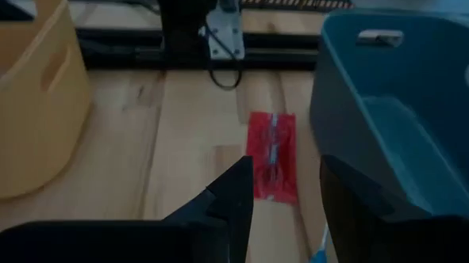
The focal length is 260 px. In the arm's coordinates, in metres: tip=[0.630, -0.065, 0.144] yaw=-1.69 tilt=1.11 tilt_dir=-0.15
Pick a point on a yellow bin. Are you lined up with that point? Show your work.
Yellow bin: at (44, 85)
Spot straight below the gripper: (255, 260)
Offset right in the image ≈ -0.175 m
Offset up in the image ≈ 0.095 m
Image right, in the arm's axes = (cos(yaw), sin(yaw)) = (cos(-1.69), sin(-1.69)) = (-0.119, -0.993)
Image up, in the arm's axes = (-sin(yaw), cos(yaw)) = (0.993, -0.119)
Move = offset right × image right + offset up × image up = -0.175 × (-0.119, -0.993) + 0.095 × (0.993, -0.119) = (0.115, 0.162) m
Goal = tip + move = (0.630, -0.065) + (0.115, 0.162) = (0.745, 0.097) m
Length of the move = √(0.115² + 0.162²) = 0.199 m
Lined up (within 0.02 m)? 0.199 ≥ 0.02, so no
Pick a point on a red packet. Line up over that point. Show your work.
Red packet: at (272, 127)
Spot straight below the gripper: (255, 260)
Offset right in the image ≈ 0.019 m
Offset up in the image ≈ 0.145 m
Image right, in the arm's axes = (cos(yaw), sin(yaw)) = (cos(-1.69), sin(-1.69)) = (-0.119, -0.993)
Image up, in the arm's axes = (-sin(yaw), cos(yaw)) = (0.993, -0.119)
Move = offset right × image right + offset up × image up = 0.019 × (-0.119, -0.993) + 0.145 × (0.993, -0.119) = (0.142, -0.036) m
Goal = tip + move = (0.630, -0.065) + (0.142, -0.036) = (0.772, -0.101) m
Length of the move = √(0.142² + (-0.036)²) = 0.146 m
Already lined up (within 0.02 m)? 0.146 ≥ 0.02, so no
